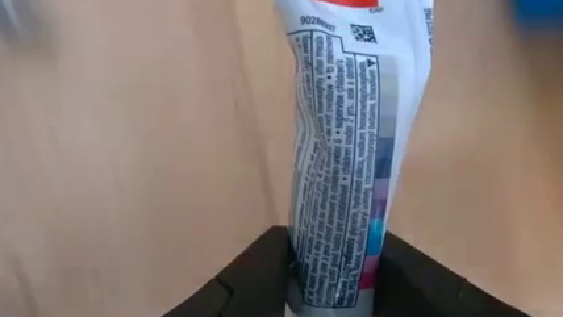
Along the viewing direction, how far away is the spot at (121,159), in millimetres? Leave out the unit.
140
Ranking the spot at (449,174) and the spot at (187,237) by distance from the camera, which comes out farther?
spot at (449,174)
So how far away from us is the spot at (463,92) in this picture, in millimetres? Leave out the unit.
169
